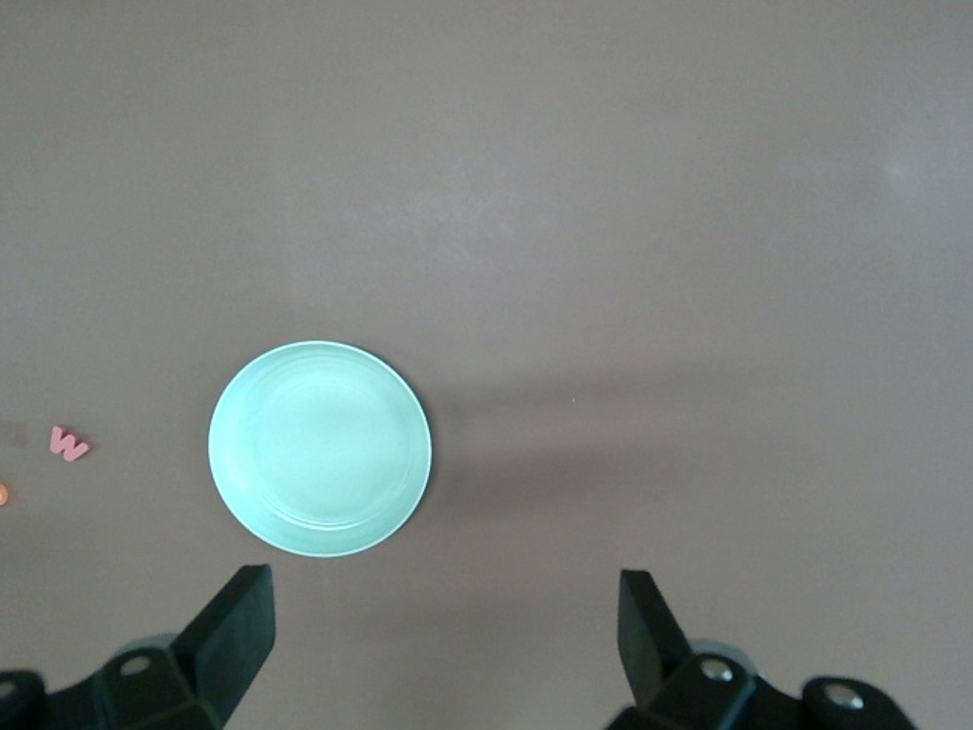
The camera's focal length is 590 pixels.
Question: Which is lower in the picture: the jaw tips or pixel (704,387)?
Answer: The jaw tips

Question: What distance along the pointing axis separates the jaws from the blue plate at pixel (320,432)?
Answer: 14.9 inches

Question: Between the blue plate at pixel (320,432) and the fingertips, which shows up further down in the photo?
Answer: The fingertips

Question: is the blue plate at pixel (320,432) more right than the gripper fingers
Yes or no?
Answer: No

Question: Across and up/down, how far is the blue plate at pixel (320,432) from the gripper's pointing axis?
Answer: 5.6 inches to the left, 1.7 inches down

